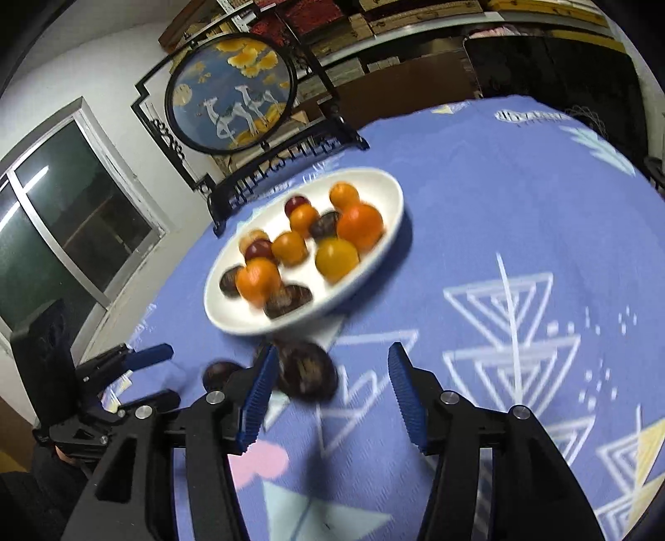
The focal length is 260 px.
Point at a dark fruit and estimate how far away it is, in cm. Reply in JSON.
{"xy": [291, 295], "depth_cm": 20.8}
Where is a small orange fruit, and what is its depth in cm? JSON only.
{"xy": [361, 222], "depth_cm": 21.1}
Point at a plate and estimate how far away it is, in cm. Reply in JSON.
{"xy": [234, 316], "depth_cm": 25.9}
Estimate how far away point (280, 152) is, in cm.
51.7
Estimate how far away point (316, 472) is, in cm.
12.6
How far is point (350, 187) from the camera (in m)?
0.285
